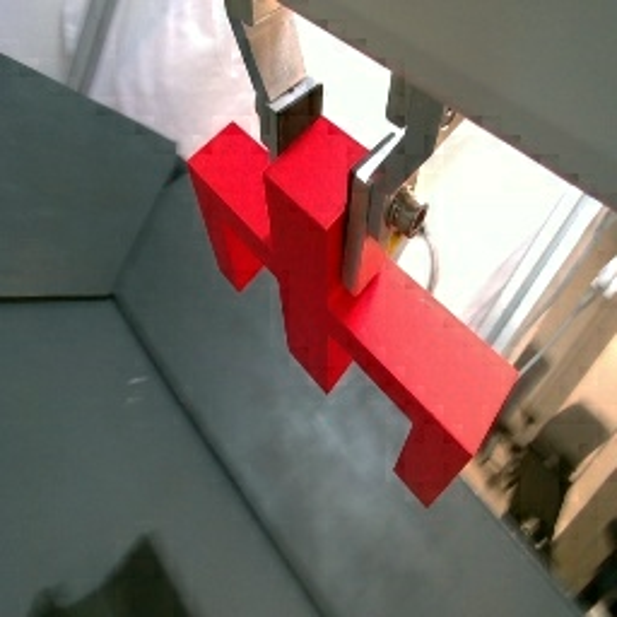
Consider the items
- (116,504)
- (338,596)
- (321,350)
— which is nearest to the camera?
(321,350)

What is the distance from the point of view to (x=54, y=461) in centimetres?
33.3

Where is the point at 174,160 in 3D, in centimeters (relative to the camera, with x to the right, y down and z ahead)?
(-20.9, -18.7, 62.1)

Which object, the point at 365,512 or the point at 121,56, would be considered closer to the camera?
the point at 365,512

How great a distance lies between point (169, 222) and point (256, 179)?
0.453 meters

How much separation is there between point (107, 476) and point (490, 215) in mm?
696

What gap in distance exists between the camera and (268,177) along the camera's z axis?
0.127 metres

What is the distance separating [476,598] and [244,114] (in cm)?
74.3

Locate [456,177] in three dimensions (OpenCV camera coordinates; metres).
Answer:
(0.294, -0.190, 0.709)

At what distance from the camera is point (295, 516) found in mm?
436

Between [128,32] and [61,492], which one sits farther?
[128,32]

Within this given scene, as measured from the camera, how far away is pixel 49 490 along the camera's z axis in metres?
0.314

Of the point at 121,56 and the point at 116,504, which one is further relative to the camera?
the point at 121,56

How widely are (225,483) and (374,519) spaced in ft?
0.575

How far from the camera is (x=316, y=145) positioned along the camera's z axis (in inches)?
5.27

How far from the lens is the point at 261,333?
20.54 inches

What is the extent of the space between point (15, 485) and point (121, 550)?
0.092 m

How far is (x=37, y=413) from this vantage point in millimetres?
353

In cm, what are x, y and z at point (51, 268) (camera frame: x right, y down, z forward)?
(-30.2, -3.9, 45.4)

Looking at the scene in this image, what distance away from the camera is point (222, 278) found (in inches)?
21.72

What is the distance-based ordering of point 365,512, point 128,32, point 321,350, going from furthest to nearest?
1. point 128,32
2. point 365,512
3. point 321,350

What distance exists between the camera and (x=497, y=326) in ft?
2.359

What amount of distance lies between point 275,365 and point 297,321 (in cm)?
33.9
